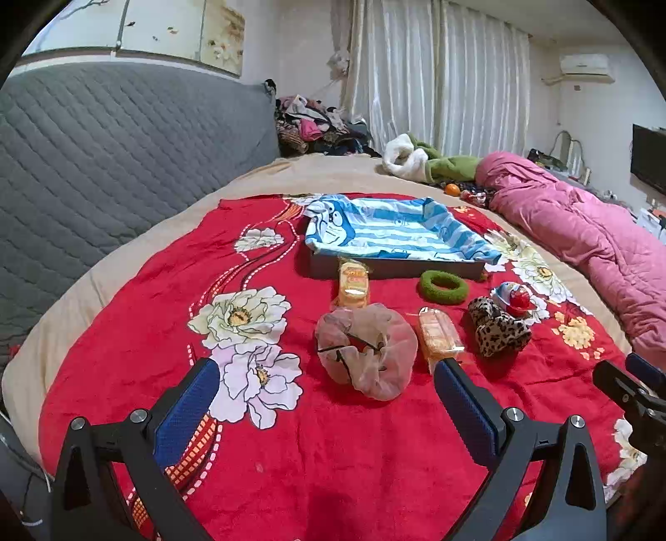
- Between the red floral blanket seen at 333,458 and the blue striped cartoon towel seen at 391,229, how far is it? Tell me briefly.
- Estimated: 47.9 cm.
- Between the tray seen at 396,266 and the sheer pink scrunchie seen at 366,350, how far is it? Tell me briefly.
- Estimated: 20.6 cm.
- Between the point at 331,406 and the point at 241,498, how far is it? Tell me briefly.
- Estimated: 11.3 cm.
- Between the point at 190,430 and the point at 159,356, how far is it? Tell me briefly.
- Estimated: 20.8 cm.
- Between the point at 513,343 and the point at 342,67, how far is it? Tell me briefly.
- Estimated: 292.9 cm.
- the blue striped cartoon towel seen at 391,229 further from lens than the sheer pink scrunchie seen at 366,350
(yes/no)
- Yes
